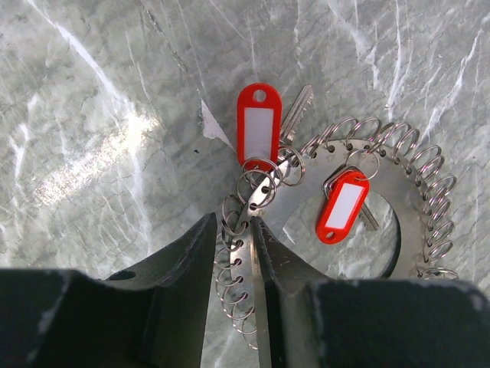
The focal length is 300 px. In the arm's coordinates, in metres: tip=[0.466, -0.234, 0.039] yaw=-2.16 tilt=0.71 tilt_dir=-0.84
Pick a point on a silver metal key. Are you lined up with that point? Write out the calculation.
Silver metal key: at (366, 216)
Spot straight below the gripper: (225, 209)
Error right in the image ≈ 0.090 m
Error up in the image ≈ -0.009 m
Image right, in the arm's axes = (cos(yaw), sin(yaw)) = (cos(-2.16), sin(-2.16)) = (-0.556, -0.831)
Image up, in the arm's axes = (-sin(yaw), cos(yaw)) = (0.831, -0.556)
Move = error right × image right + error up × image up = 0.090 × (-0.556, -0.831) + (-0.009) × (0.831, -0.556) = (-0.058, -0.070) m
New position = tip + move = (0.466, -0.234) + (-0.058, -0.070) = (0.408, -0.304) m
Distance to move = √((-0.058)² + (-0.070)²) = 0.091 m
Lined up (within 0.02 m)? 0.091 ≥ 0.02, so no
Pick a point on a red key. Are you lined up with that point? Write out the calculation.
Red key: at (349, 192)
Spot straight below the gripper: (225, 209)
Error right in the image ≈ 0.072 m
Error up in the image ≈ 0.010 m
Image right, in the arm's axes = (cos(yaw), sin(yaw)) = (cos(-2.16), sin(-2.16)) = (-0.556, -0.831)
Image up, in the arm's axes = (-sin(yaw), cos(yaw)) = (0.831, -0.556)
Move = error right × image right + error up × image up = 0.072 × (-0.556, -0.831) + 0.010 × (0.831, -0.556) = (-0.032, -0.065) m
New position = tip + move = (0.466, -0.234) + (-0.032, -0.065) = (0.434, -0.299) m
Distance to move = √((-0.032)² + (-0.065)²) = 0.072 m
Lined up (within 0.02 m)? 0.072 ≥ 0.02, so no
